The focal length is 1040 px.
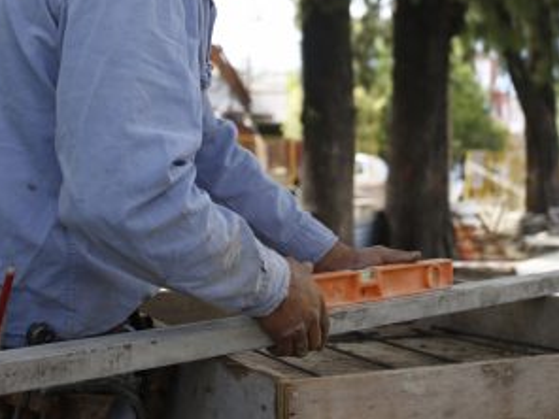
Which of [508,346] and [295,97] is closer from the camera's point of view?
[508,346]

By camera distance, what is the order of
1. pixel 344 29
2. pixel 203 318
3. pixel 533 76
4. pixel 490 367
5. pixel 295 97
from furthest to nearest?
pixel 295 97, pixel 533 76, pixel 344 29, pixel 203 318, pixel 490 367

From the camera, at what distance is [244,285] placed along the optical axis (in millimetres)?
1790

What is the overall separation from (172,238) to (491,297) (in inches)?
36.7

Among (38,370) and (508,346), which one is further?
(508,346)

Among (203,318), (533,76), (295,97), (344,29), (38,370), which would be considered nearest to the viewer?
(38,370)

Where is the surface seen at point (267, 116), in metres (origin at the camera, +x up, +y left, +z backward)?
(4.44, 0.58, -49.04)

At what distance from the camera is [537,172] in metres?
22.9

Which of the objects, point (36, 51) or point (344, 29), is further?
point (344, 29)

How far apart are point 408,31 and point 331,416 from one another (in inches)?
414

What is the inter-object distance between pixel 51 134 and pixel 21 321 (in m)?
0.35

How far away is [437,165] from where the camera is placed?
1265cm

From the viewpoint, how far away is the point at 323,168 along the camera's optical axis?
11866mm

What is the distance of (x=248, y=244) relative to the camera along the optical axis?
5.92 ft

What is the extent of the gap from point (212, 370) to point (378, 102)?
154ft

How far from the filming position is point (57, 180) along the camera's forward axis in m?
1.93

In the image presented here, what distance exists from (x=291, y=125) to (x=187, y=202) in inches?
1918

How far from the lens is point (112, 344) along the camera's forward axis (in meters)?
1.77

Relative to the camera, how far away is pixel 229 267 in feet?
5.79

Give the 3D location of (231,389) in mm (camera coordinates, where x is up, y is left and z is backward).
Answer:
(-346, 93, -2030)

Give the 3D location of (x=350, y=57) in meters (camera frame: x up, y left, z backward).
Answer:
(1.76, -0.82, -11.93)

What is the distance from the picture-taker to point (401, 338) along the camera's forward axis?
3081 mm

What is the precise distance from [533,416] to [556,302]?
899 mm
